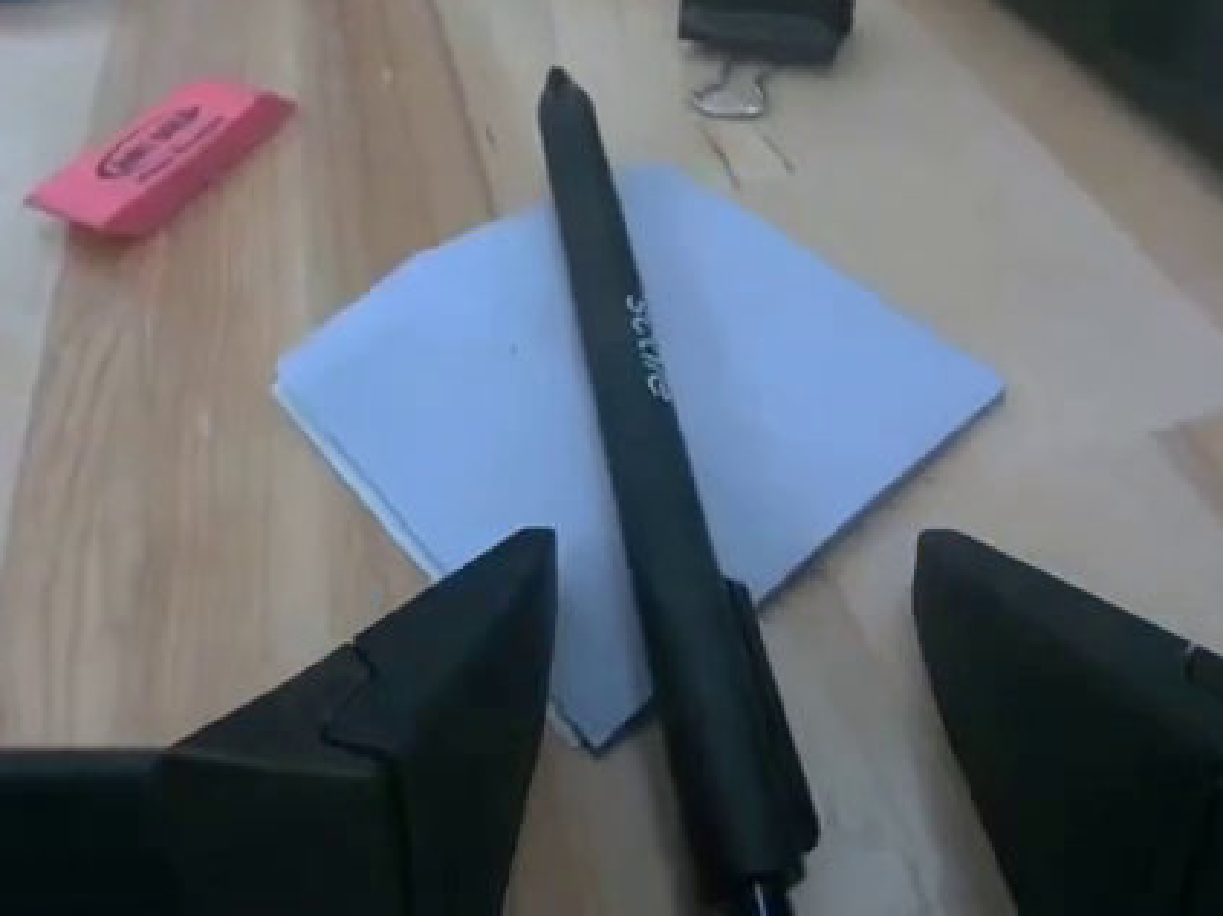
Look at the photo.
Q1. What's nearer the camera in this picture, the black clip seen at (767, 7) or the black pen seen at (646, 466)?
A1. The black pen is closer.

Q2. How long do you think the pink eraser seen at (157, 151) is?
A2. I make the pink eraser seen at (157, 151) about 4.6 cm.

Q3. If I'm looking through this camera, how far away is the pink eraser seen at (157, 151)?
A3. Looks like 17.7 cm.

